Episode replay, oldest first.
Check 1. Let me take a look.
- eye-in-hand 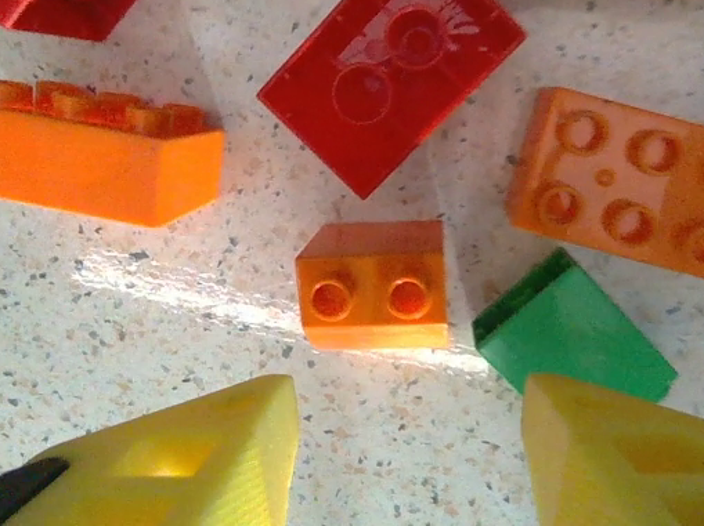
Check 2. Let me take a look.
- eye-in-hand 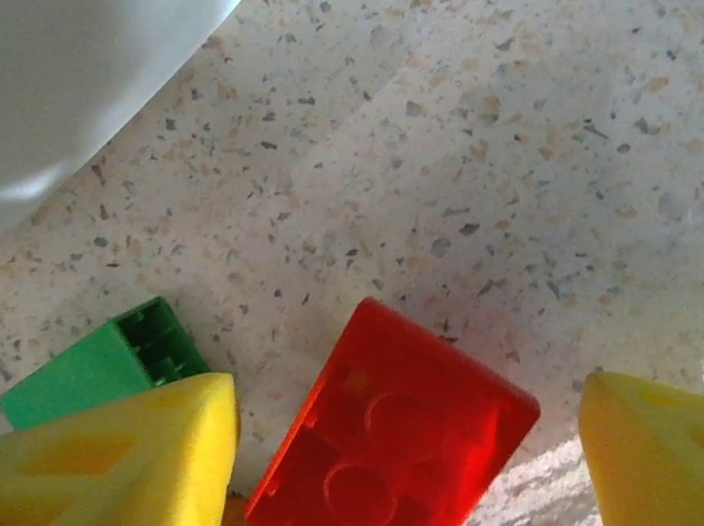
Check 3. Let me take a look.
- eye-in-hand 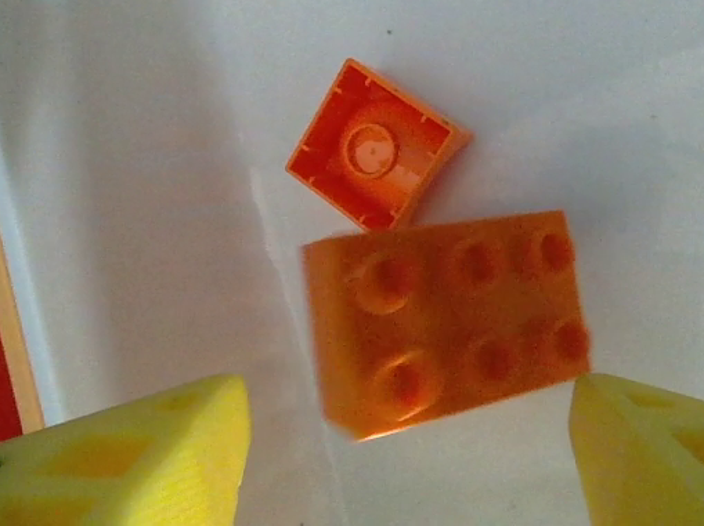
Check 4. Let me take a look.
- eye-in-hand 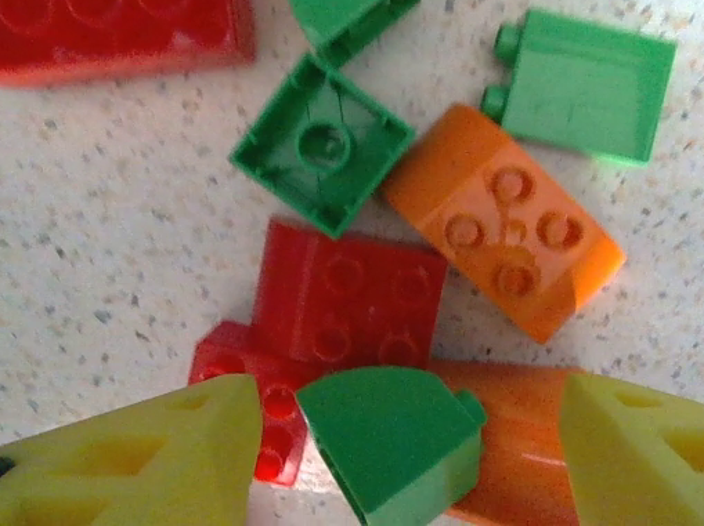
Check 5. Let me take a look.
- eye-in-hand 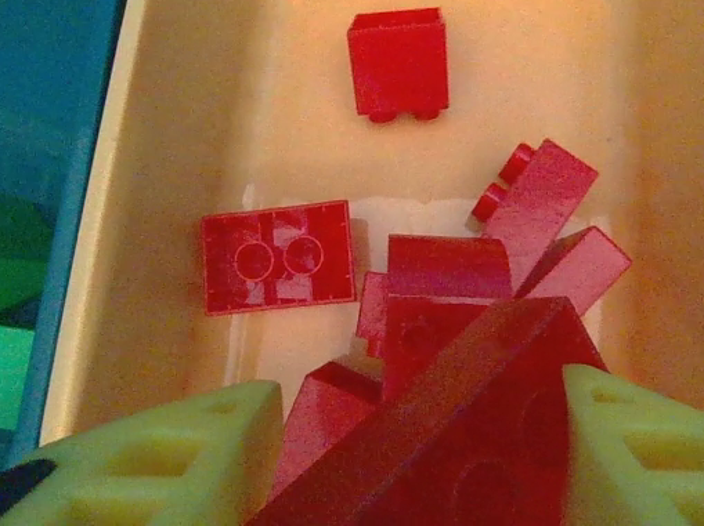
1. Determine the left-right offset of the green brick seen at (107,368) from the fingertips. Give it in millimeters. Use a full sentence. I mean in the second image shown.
Lining my fingers up with the green brick seen at (107,368) takes a sideways move of 59 millimetres to the left.
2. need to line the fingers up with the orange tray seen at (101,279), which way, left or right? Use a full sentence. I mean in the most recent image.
To center on the orange tray seen at (101,279), the arm must translate left.
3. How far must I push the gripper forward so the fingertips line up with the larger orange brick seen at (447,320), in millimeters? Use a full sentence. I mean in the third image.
The fingertips would draw level with the larger orange brick seen at (447,320) after a forward move of 15 millimetres.
